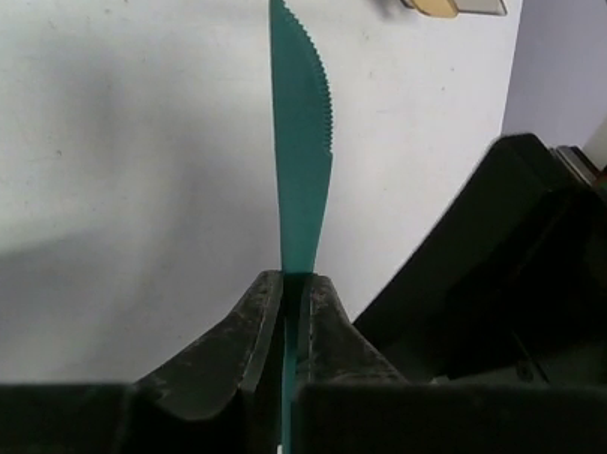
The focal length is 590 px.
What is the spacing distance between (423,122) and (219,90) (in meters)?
0.24

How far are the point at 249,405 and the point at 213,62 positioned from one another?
0.663 feet

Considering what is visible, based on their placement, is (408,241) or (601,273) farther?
(408,241)

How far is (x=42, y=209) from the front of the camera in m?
0.20

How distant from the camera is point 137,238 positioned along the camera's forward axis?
0.24 metres

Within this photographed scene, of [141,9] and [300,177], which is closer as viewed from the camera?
[300,177]

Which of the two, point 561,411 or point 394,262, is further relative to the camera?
point 394,262

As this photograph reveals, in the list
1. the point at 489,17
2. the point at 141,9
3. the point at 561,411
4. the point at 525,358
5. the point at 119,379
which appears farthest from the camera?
the point at 489,17

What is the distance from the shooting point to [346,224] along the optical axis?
1.276 ft

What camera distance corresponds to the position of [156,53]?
0.23 m

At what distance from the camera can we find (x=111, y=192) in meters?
0.22

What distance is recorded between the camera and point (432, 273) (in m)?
0.16

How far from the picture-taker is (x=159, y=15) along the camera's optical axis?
22.1 cm

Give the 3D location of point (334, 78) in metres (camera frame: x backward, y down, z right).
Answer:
(-0.335, -0.085, 0.018)

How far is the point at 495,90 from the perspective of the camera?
0.59 meters

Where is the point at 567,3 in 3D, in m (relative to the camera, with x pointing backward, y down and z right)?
(-0.636, -0.247, 0.291)

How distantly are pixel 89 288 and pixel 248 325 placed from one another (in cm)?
13.8

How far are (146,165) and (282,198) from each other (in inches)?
4.22

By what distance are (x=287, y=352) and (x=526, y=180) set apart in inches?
2.74

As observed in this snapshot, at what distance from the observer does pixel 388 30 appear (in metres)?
0.37

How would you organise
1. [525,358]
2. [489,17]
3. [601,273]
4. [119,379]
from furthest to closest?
[489,17], [119,379], [525,358], [601,273]

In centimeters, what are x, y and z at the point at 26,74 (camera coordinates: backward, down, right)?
(-18.4, -4.8, -8.7)
